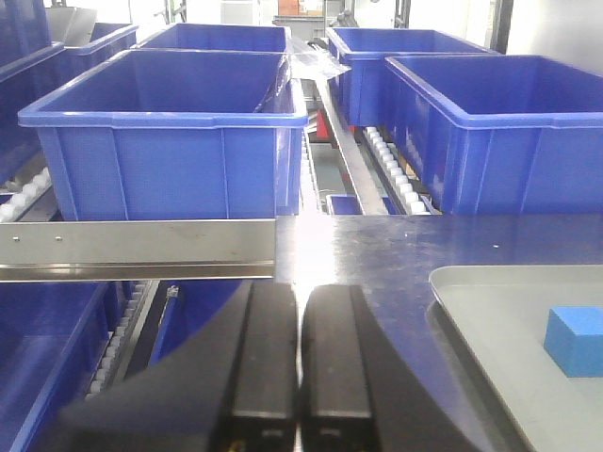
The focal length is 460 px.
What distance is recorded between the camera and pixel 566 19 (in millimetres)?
1155

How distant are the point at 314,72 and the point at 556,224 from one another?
44.2 centimetres

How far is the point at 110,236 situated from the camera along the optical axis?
2.069ft

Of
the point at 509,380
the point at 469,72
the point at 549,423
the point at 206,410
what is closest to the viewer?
the point at 206,410

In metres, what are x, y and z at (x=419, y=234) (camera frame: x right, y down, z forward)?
(0.158, 0.035, 0.568)

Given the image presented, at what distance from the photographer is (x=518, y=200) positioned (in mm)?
640

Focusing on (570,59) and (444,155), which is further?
(570,59)

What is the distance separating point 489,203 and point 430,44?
0.873m

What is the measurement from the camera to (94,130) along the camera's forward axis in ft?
1.862

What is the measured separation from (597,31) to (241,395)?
4.186 ft

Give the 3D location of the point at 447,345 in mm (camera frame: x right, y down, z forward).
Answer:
(124, 110, 368)

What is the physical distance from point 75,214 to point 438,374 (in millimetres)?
497

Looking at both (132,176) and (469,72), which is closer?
(132,176)

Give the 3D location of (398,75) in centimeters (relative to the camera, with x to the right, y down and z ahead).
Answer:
(20.3, -24.5, 87.7)

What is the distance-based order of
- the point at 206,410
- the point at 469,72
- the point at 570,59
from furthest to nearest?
the point at 570,59 > the point at 469,72 > the point at 206,410

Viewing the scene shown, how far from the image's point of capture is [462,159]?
619 millimetres

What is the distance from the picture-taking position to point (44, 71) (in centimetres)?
87.7

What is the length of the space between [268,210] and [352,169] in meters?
0.218

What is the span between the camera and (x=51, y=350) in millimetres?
1151

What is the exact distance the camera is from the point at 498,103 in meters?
1.021

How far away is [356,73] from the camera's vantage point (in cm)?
102.6

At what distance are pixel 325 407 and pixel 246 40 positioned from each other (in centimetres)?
134.7

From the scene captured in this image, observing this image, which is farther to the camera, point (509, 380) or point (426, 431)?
point (509, 380)
